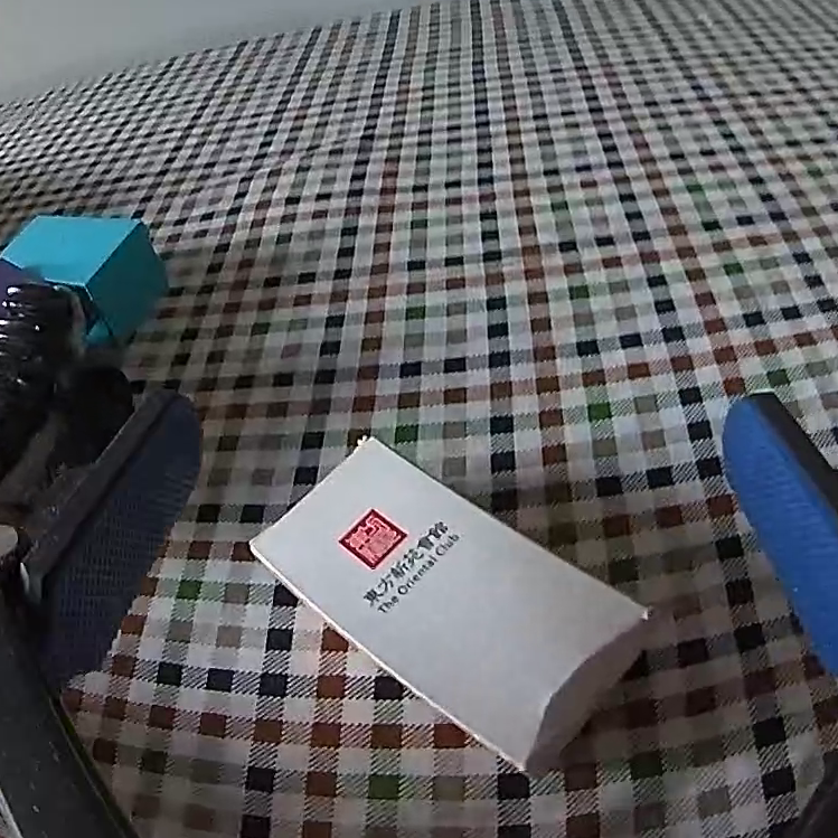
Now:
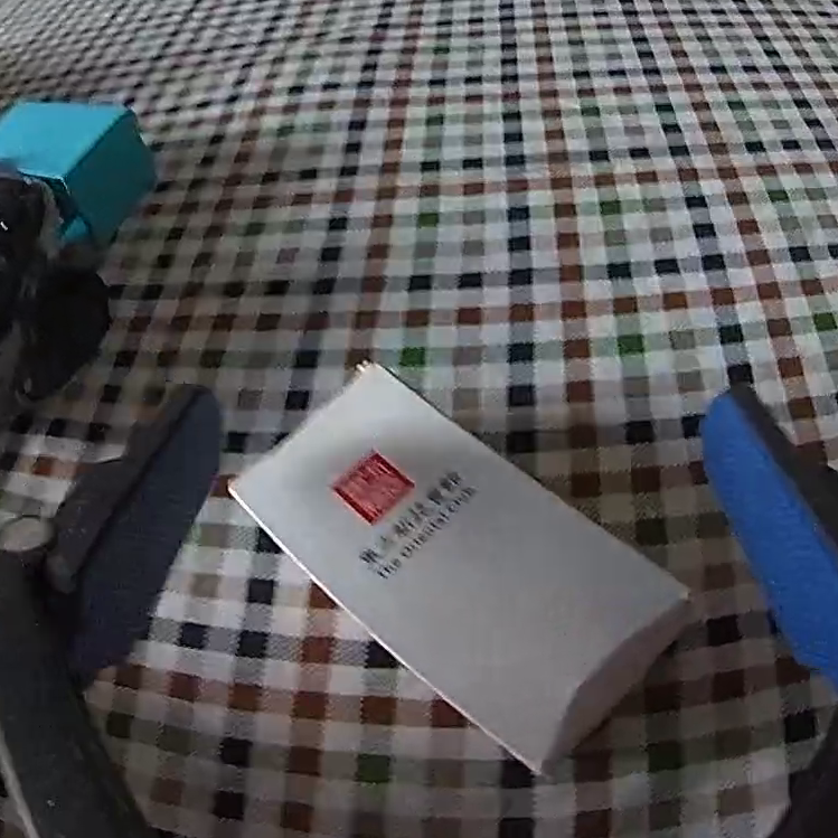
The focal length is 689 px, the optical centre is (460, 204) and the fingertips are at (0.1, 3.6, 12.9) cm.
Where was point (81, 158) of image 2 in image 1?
[99, 266]
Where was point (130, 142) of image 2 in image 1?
[143, 251]
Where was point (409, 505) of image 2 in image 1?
[403, 552]
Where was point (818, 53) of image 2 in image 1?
[772, 130]
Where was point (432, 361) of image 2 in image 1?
[423, 437]
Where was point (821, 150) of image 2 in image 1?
[774, 222]
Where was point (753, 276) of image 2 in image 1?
[710, 343]
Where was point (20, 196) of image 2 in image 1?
[50, 301]
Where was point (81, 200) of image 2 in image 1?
[102, 305]
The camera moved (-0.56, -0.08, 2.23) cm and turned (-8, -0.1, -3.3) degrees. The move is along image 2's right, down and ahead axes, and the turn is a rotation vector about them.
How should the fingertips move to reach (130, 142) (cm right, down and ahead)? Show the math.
In image 1: (143, 251)
Lens distortion: too large to triangulate
Estimated depth ≈ 20.4 cm
Right of the camera ≈ -10.7 cm
Down from the camera ≈ -2.0 cm
Offset = (right, down, depth) - fingertips = (-10.7, -2.0, 20.4) - (0.1, 3.6, 12.9) = (-10.8, -5.6, 7.5) cm
Is that point where the fingertips would close? no
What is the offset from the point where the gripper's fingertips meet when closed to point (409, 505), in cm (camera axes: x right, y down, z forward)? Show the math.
In image 1: (403, 552)
Lens distortion: too large to triangulate
Estimated depth ≈ 10.5 cm
Right of the camera ≈ -0.8 cm
Down from the camera ≈ 4.9 cm
Offset = (right, down, depth) - fingertips = (-0.8, 4.9, 10.5) - (0.1, 3.6, 12.9) = (-0.9, 1.3, -2.4) cm
Is that point where the fingertips would close? maybe
